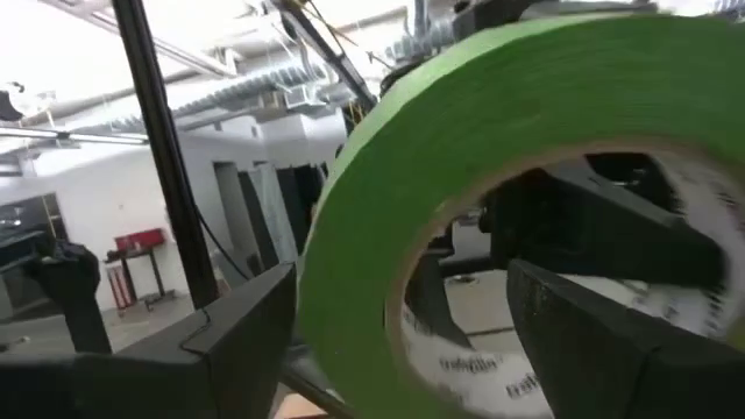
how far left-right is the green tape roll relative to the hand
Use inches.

right 0.8 inches

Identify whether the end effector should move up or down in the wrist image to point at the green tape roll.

up

